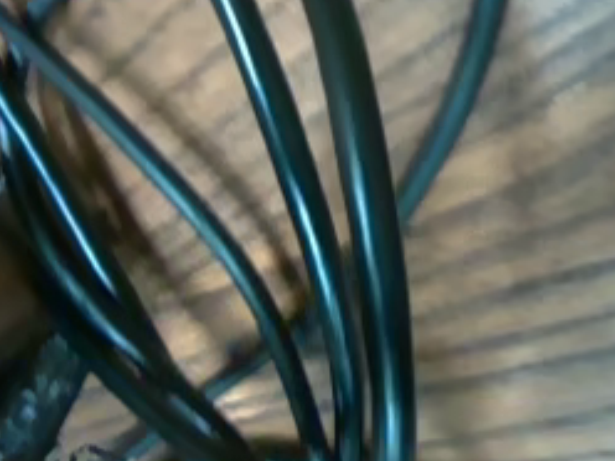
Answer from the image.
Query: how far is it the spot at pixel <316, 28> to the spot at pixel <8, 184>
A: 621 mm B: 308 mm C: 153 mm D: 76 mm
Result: D
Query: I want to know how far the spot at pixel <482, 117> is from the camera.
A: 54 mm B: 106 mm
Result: B
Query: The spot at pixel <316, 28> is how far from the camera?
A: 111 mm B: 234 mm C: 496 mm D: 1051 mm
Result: A
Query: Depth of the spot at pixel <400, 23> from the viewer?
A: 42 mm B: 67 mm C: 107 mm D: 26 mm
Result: C
